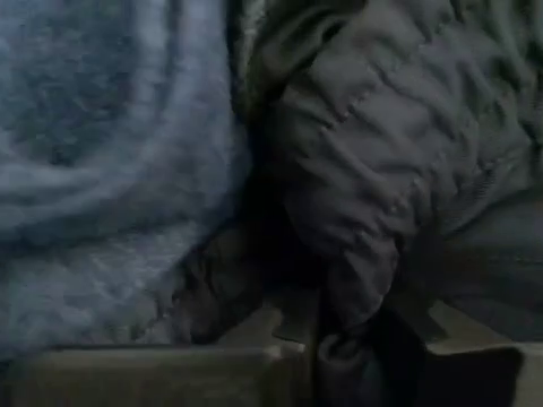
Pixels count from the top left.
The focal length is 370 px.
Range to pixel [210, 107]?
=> 3 inches
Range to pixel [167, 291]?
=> 3 inches
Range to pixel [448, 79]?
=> 3 inches
